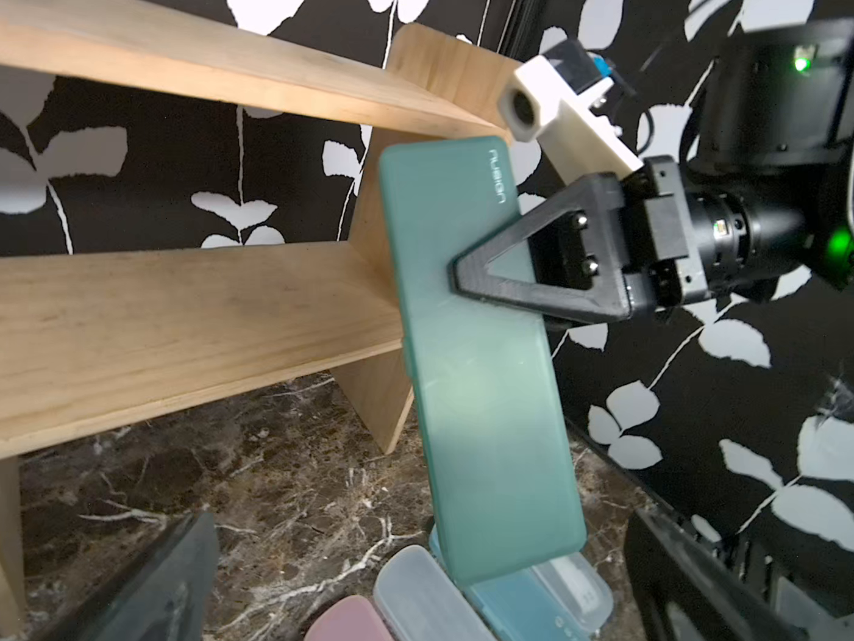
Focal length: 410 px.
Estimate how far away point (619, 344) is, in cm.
75.9
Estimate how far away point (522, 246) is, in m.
0.20
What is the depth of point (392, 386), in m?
0.56
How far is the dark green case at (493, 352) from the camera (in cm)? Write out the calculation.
True size ≈ 6.8 cm
Edges: (408, 369), (546, 342)
Size in pixels = √((546 − 408)² + (369 − 342)²) = 141 px
Depth = focal length × true size / size in pixels = 410 × 6.8 / 141 = 19.8 cm
